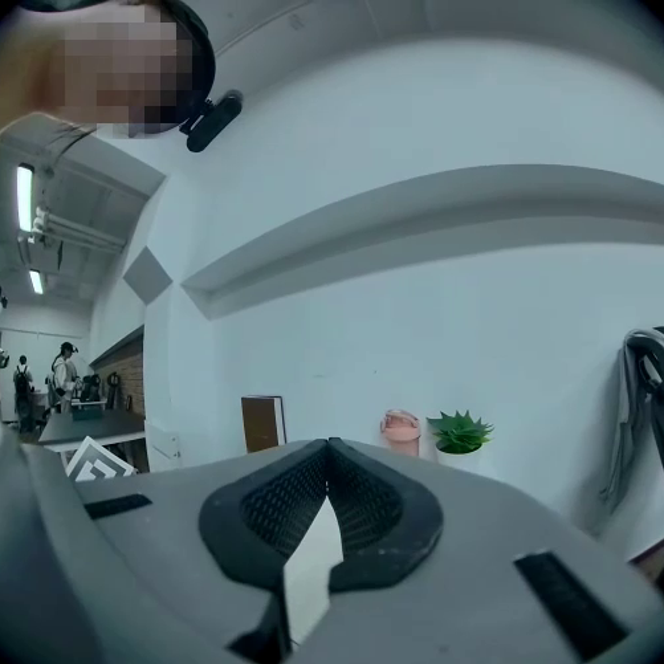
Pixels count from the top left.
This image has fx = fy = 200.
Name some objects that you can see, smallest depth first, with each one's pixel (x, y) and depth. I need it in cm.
1. green potted plant: [456, 435], 35.0 cm
2. pink cup: [400, 430], 42.0 cm
3. brown book: [263, 416], 62.3 cm

